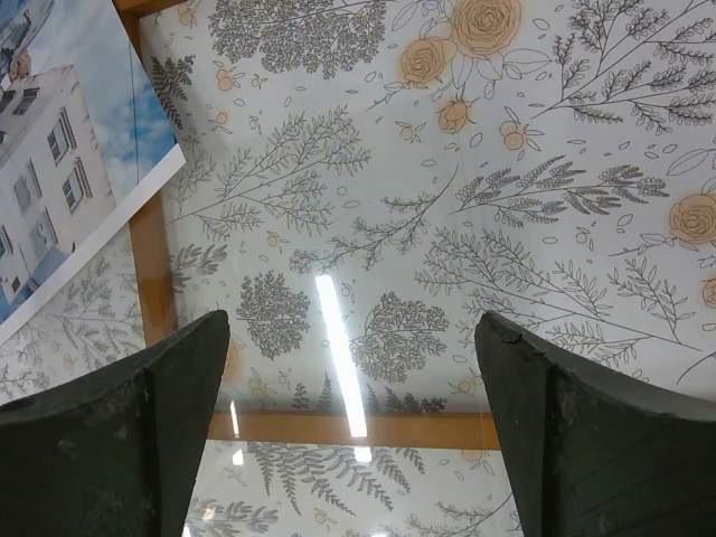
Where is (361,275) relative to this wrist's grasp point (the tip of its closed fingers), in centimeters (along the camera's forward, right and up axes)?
(14.2, 0.6, 1.4)

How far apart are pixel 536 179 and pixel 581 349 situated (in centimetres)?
10.2

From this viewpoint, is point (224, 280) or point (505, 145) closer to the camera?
point (505, 145)

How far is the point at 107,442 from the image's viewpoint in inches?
3.06

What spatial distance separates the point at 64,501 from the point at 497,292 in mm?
238

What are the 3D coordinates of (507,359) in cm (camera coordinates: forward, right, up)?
(12.0, 4.2, -2.5)

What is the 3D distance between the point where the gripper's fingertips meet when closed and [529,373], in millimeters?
63

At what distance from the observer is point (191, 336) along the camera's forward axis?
12.0 cm

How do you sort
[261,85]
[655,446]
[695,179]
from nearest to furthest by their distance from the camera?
[655,446] → [695,179] → [261,85]

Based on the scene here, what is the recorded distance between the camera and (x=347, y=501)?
0.308m

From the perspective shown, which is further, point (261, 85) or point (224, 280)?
point (224, 280)

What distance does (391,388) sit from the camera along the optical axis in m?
0.291

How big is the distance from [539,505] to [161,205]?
1.063ft

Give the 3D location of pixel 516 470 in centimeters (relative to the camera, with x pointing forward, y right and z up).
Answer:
(11.5, 4.2, -5.3)

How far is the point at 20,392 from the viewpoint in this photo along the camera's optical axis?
41.0 cm

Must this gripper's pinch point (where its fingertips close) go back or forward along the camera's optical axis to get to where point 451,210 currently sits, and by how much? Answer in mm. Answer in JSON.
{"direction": "forward", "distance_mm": 120}

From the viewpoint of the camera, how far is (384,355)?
29.1cm

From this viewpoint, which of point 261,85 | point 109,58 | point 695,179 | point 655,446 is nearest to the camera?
point 655,446

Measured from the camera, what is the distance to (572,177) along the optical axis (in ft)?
0.808

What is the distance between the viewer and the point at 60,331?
0.386 metres

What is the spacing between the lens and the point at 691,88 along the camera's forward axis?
0.738ft

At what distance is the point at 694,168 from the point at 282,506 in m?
0.342

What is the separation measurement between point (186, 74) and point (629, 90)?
29.1 cm

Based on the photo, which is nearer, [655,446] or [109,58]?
[655,446]

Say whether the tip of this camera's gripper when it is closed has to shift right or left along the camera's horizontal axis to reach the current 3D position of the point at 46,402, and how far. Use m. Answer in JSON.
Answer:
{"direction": "left", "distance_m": 0.053}

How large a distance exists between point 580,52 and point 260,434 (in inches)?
12.17

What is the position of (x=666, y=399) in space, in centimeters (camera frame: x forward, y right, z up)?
(7.4, 5.3, -2.2)
